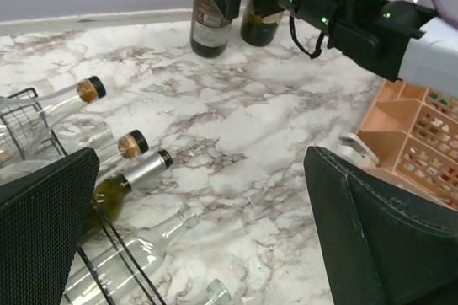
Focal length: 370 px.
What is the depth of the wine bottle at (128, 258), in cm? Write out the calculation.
Physical span ≈ 5.5 cm
Endpoints: (118, 245), (143, 279)
Apparent span = √((143 − 118)² + (279 − 245)²) = 42 px
Distance from the camera = focal length × physical span ÷ apparent span = 370 × 5.5 ÷ 42 = 48.5 cm
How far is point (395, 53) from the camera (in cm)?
36.4
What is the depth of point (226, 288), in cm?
48.3
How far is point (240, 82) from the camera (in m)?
0.687
